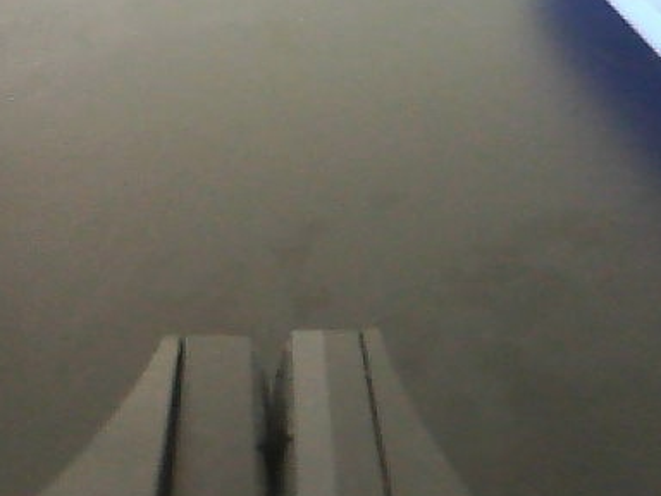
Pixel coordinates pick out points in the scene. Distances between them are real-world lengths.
As the crow flies, the spot at (x=202, y=7) to the spot at (x=272, y=317) is 10.5 inches.
Seen from the camera, the spot at (x=293, y=393) lies at a depth of 3.9 inches.
Between the spot at (x=202, y=7) and the spot at (x=272, y=317), the object deeper in the scene is the spot at (x=202, y=7).
From the spot at (x=207, y=457) to the spot at (x=658, y=216) it is 10.5 inches.
The actual distance between the spot at (x=314, y=474) and the spot at (x=293, y=393) is close to 0.5 inches.
Of the spot at (x=207, y=457) and the spot at (x=658, y=216), the one sitting further away is the spot at (x=658, y=216).
